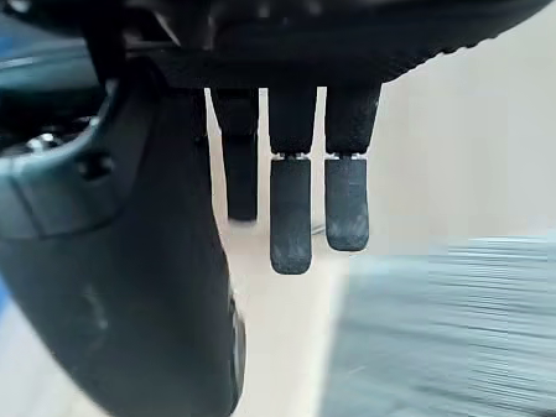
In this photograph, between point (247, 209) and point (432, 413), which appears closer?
point (247, 209)

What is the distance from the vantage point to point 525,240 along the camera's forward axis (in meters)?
0.604

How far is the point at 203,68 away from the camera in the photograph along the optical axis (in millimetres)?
73

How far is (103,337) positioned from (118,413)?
2.5cm

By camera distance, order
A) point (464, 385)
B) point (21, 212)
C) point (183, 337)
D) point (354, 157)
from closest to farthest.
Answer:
point (21, 212) < point (183, 337) < point (354, 157) < point (464, 385)

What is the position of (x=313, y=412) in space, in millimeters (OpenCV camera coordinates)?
(57, 328, 614)

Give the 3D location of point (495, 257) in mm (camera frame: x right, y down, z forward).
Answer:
(352, 80, 613)

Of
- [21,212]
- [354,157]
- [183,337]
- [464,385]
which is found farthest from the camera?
[464,385]

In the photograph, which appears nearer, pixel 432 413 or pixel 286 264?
pixel 286 264

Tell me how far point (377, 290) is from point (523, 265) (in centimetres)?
23.1

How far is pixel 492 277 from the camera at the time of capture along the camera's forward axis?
603mm

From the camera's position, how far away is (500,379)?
1.774 feet

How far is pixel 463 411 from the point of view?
544 millimetres

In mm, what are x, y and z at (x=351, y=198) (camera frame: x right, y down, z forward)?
(25, -4, 130)

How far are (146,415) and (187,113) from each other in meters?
0.059

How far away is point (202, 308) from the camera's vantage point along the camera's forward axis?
6.8 centimetres

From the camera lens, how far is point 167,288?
0.061m

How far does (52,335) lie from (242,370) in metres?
0.055

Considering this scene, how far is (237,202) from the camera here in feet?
0.455

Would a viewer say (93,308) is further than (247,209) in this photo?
No

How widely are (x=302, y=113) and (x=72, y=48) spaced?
83 mm

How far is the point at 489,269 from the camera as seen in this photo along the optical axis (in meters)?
0.611

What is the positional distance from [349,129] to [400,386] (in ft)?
1.928
